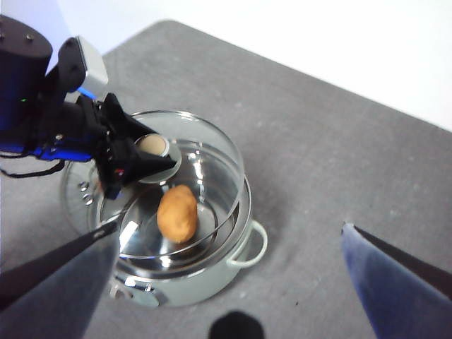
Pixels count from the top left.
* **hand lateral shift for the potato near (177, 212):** left by 8.1 centimetres
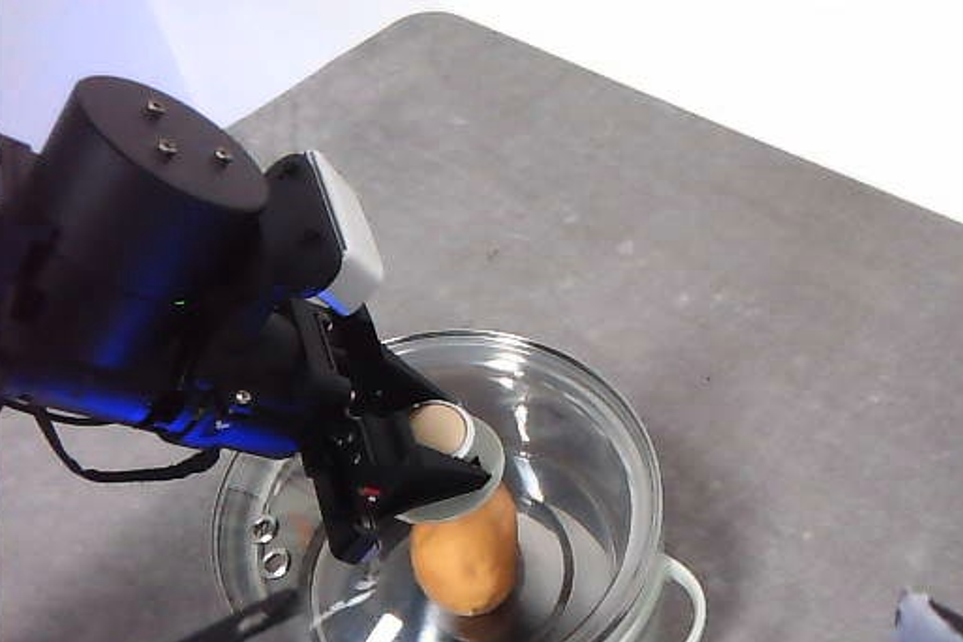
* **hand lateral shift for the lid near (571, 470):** left by 2.0 centimetres
